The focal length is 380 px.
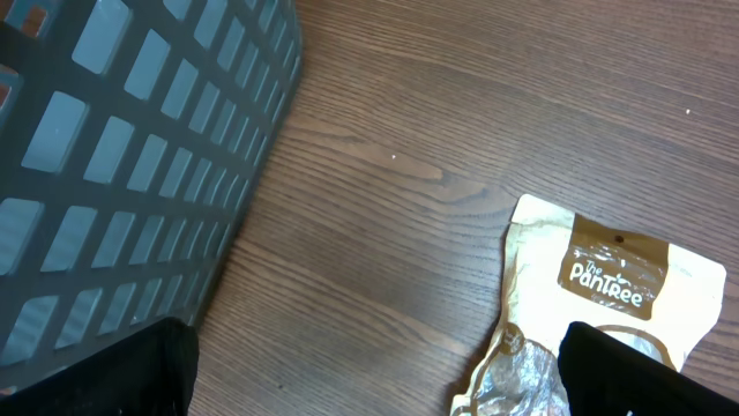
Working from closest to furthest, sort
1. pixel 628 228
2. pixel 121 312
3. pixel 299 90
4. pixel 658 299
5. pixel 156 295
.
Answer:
pixel 121 312, pixel 156 295, pixel 658 299, pixel 628 228, pixel 299 90

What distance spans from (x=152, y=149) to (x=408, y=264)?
8.12 inches

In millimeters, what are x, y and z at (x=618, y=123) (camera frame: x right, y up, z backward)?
(205, 70, -307)

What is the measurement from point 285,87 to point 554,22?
239 millimetres

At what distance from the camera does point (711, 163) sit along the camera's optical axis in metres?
0.294

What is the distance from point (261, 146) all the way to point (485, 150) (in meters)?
0.183

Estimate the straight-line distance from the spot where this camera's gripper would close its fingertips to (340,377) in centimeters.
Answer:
23.8

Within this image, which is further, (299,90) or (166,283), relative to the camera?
(299,90)

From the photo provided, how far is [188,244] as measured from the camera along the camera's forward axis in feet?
0.762

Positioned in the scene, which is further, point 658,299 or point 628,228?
point 628,228

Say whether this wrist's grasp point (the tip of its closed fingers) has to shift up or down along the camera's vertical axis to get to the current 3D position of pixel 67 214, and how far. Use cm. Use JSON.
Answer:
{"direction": "up", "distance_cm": 3.1}

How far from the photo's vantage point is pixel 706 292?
0.882 feet

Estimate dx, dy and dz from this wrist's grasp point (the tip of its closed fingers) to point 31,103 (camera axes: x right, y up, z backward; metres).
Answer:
(-0.101, 0.065, -0.016)

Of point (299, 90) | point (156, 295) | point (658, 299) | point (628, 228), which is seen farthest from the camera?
point (299, 90)

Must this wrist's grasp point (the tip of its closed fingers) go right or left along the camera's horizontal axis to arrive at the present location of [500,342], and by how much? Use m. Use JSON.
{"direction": "right", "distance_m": 0.097}

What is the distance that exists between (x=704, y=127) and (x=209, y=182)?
0.377 meters

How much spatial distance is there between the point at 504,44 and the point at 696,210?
20.4 cm

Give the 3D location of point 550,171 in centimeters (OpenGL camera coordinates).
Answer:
(14.8, 3.0, -30.8)

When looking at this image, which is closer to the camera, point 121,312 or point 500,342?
point 121,312

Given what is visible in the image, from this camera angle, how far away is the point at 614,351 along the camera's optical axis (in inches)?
2.96

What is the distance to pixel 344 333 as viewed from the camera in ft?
1.020

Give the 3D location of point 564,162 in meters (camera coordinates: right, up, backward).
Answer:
(0.160, 0.038, -0.307)

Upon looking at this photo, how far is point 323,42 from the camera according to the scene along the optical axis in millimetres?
347

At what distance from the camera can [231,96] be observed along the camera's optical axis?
221 millimetres

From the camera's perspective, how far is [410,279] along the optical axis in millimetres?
310

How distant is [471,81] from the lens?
32.6 centimetres

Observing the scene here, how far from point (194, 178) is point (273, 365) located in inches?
7.15
